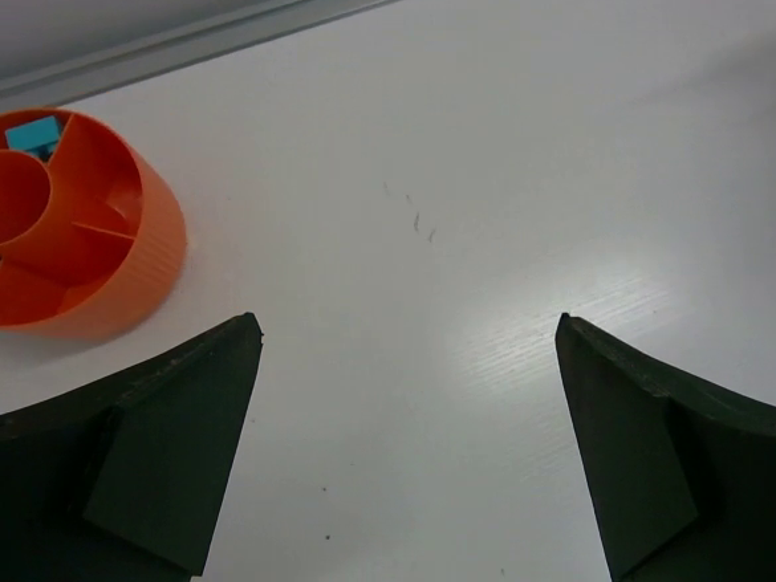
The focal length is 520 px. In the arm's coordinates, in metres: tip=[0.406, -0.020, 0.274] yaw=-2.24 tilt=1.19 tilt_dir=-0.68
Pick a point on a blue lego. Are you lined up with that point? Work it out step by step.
Blue lego: at (36, 137)
Going straight down, the gripper lands at: (409, 397)
Error right in the picture ≈ -0.249 m
Error up in the picture ≈ 0.160 m
Picture right, in the arm's axes = (cos(yaw), sin(yaw)) = (cos(-2.24), sin(-2.24)) = (-0.620, -0.784)
Picture up, in the arm's axes = (-sin(yaw), cos(yaw)) = (0.784, -0.620)
Move = error right · picture right + error up · picture up = -0.249 · (-0.620, -0.784) + 0.160 · (0.784, -0.620) = (0.280, 0.096) m
New position = tip + move = (0.406, -0.020) + (0.280, 0.096) = (0.686, 0.076) m
Length of the move = √(0.280² + 0.096²) = 0.296 m
Lined up (within 0.02 m)? 0.296 ≥ 0.02, so no
